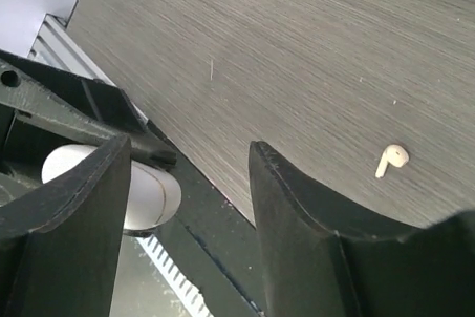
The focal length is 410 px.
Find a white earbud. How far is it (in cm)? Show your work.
Location: (395, 156)
Opposite edges: (379, 164), (405, 150)
Size in pixels = sqrt((405 - 379)^2 + (164 - 150)^2) = 30 px
Physical size ≈ 2.4 cm
Depth = focal length * physical size / size in pixels = 410 * 2.4 / 30 = 32.8 cm
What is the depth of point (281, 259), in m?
0.092
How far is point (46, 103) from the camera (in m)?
0.179
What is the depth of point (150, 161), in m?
0.163
